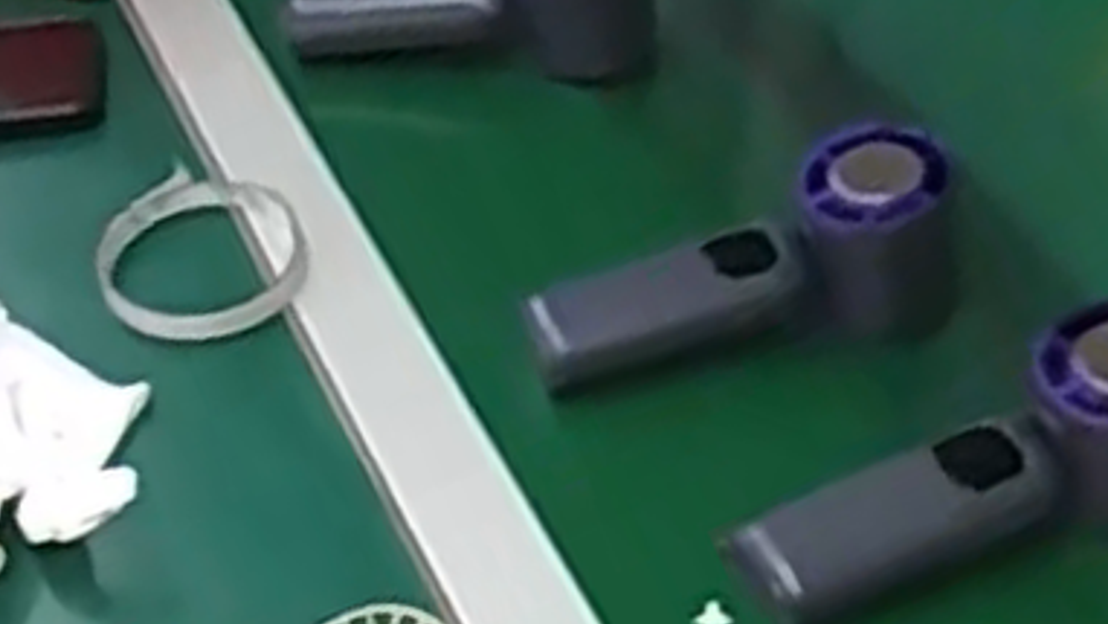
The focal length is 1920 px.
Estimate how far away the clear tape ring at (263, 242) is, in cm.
74.0
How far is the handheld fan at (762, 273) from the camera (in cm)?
68.5
